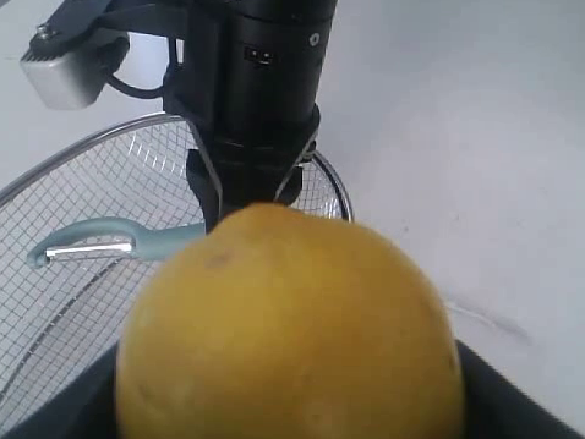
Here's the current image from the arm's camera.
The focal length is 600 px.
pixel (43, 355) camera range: 34 centimetres
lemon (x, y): (289, 377)
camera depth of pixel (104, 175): 37 centimetres
